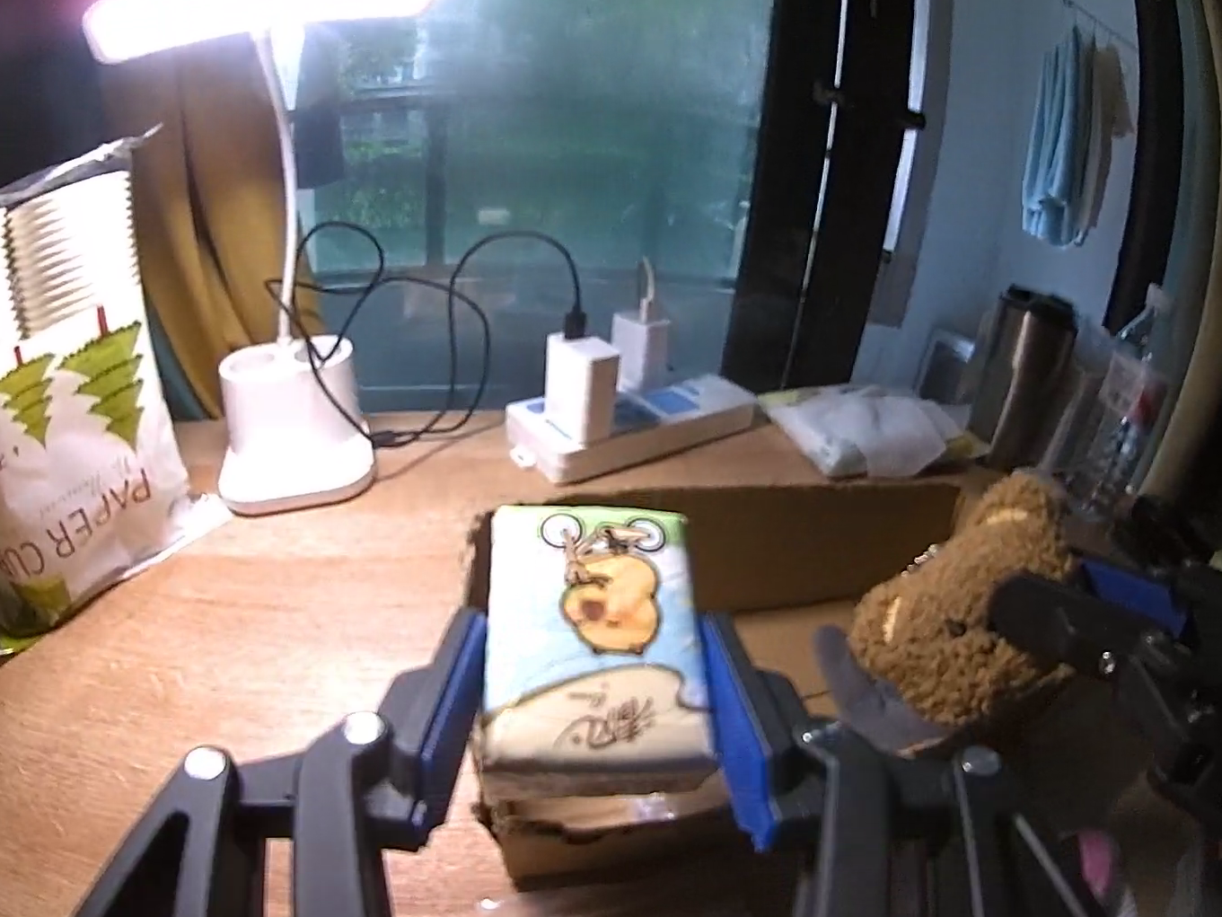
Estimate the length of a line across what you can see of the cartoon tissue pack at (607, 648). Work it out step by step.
Actual size: about 4.3 cm
Opposite edges: (486, 654), (700, 644)
Size in the image = sqrt((700 - 486)^2 + (654 - 644)^2) = 214 px
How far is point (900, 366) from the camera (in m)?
2.13
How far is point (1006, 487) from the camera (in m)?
0.12
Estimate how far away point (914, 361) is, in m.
2.12
